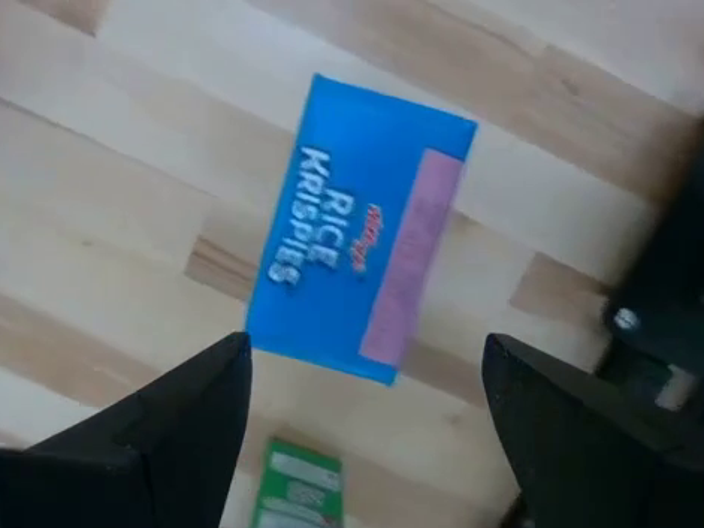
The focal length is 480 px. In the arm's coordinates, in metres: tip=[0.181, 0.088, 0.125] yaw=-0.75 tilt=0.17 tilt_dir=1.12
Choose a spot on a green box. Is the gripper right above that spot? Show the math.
Green box: at (298, 510)
Going straight down, the gripper lands at: (368, 333)
Gap right in the image ≈ -0.027 m
Gap up in the image ≈ -0.112 m
Image right, in the arm's axes = (cos(yaw), sin(yaw)) = (cos(-0.75), sin(-0.75)) = (0.732, -0.682)
Image up, in the arm's axes = (-sin(yaw), cos(yaw)) = (0.682, 0.732)
Move = gap right × image right + gap up × image up = -0.027 × (0.732, -0.682) + (-0.112) × (0.682, 0.732) = (-0.096, -0.064) m
New position = tip + move = (0.181, 0.088) + (-0.096, -0.064) = (0.085, 0.024) m
Distance to move = √((-0.096)² + (-0.064)²) = 0.115 m
Lined up (within 0.02 m)? 0.115 ≥ 0.02, so no
